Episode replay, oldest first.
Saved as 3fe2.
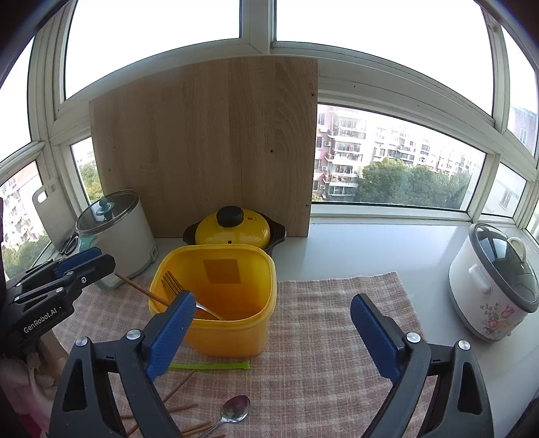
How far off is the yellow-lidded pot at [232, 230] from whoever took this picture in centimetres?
The camera is 36.1 centimetres from the yellow-lidded pot at [232, 230].
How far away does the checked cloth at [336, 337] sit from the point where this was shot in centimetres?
Approximately 30.0 centimetres.
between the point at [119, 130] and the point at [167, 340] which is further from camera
It would be the point at [119, 130].
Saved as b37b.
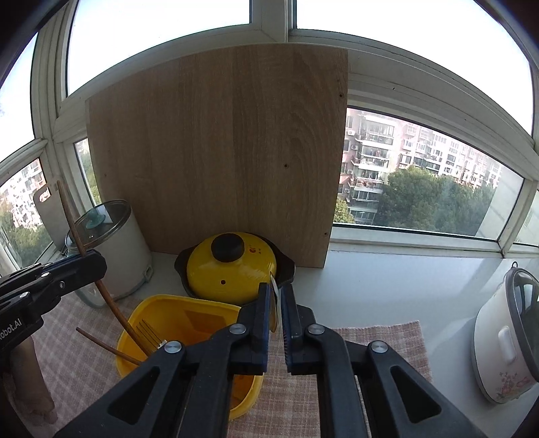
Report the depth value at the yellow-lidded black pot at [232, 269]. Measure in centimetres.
It's 29.0 centimetres away.
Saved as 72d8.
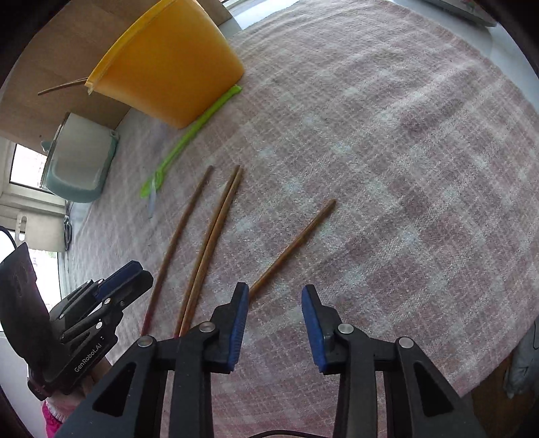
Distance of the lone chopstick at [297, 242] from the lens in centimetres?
Its depth is about 14.6 centimetres.
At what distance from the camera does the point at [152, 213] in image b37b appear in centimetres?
It's about 39.9 centimetres away.
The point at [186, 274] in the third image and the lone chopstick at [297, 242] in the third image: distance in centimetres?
My estimate is 11.3 centimetres.
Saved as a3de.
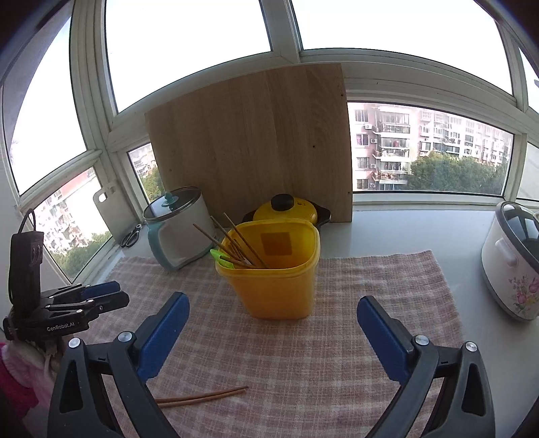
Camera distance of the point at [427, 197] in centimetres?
53.6 centimetres, roughly.
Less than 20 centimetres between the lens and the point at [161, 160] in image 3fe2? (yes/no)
No.
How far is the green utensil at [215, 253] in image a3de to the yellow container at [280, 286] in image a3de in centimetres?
Straight line: 10.4 centimetres.
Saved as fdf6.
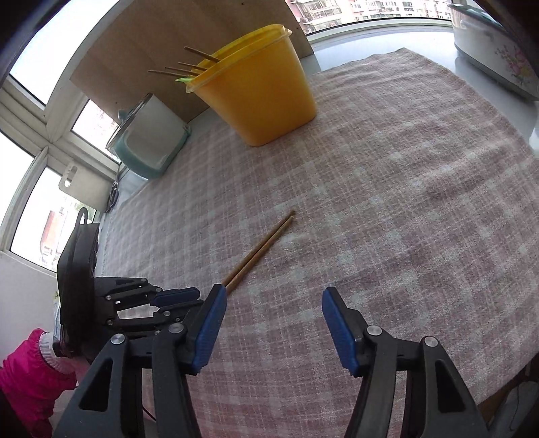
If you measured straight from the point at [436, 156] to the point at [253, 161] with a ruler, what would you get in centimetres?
About 24.0 centimetres, straight-line.
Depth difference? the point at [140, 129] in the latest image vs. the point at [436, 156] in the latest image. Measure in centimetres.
It's 16.0 centimetres farther away.
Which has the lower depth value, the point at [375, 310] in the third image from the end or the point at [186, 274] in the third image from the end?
Closer: the point at [375, 310] in the third image from the end
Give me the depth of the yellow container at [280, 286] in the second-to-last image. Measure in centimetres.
The depth is 26.8 centimetres.
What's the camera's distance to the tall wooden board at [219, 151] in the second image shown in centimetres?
Approximately 31.6 centimetres.
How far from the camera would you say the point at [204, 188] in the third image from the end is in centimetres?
Estimated at 18.8 centimetres.
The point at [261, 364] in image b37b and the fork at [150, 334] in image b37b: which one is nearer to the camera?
The point at [261, 364] in image b37b is nearer the lens.
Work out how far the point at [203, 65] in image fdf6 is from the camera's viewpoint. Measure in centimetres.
It's 22.1 centimetres away.
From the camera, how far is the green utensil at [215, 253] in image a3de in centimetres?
Approximately 29.4 centimetres.
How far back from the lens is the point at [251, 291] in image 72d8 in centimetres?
Its depth is about 15.4 centimetres.
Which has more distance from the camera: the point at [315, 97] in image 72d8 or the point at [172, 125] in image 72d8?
the point at [172, 125] in image 72d8
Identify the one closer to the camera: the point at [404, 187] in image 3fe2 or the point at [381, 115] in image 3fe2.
The point at [381, 115] in image 3fe2 is closer.
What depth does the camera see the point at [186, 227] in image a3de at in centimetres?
46.5 centimetres or so.
